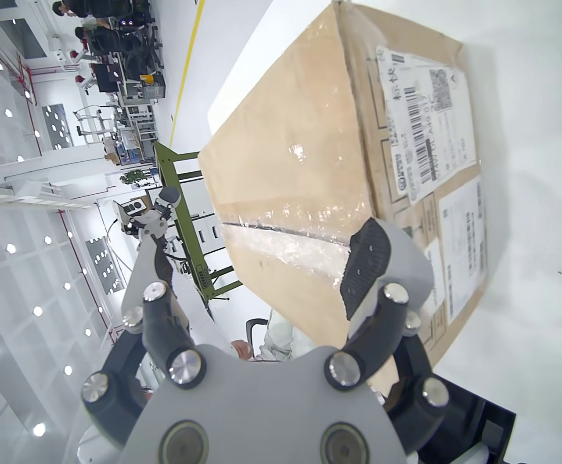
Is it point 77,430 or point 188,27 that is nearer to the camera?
point 188,27

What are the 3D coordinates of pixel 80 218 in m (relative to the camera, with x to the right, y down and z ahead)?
(-5.489, -0.178, 5.757)

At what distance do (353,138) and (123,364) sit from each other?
13.2 centimetres

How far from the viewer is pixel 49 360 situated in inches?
147.14

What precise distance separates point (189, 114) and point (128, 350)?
367.0 centimetres

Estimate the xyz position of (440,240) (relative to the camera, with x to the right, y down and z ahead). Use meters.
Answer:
(0.118, 0.011, 0.141)

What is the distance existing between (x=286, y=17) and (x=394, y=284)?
1.314 feet

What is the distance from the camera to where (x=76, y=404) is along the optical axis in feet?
12.691

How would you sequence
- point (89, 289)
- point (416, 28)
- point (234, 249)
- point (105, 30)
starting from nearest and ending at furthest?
point (416, 28) → point (234, 249) → point (105, 30) → point (89, 289)

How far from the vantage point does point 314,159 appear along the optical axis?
0.425 feet

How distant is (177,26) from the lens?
2483 mm

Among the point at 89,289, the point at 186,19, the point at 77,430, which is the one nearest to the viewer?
the point at 186,19

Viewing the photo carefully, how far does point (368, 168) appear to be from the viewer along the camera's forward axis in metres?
0.104

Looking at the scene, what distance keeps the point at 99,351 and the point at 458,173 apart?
765.9cm

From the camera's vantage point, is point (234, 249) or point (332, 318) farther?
point (234, 249)

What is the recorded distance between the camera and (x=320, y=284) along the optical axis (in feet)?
0.554

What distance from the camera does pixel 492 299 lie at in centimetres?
20.0

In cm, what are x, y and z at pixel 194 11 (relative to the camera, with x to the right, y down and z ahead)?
(-78.6, -215.7, 195.7)

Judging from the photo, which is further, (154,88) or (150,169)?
(150,169)

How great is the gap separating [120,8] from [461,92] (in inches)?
172.28

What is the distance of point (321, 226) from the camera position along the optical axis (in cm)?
14.5

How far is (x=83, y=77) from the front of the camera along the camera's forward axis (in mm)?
4209

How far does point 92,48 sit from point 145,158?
300.7 cm
